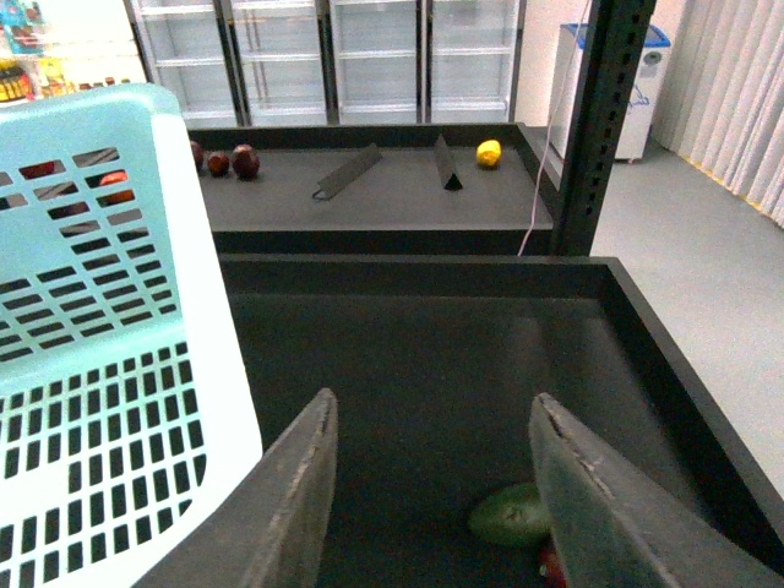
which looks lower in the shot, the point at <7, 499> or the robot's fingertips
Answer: In the shot, the point at <7, 499> appears lower than the robot's fingertips.
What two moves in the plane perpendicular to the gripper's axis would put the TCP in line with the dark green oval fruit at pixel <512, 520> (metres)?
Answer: The gripper should go 0.108 m right and 0.347 m down.
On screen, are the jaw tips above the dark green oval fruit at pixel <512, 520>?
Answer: Yes.
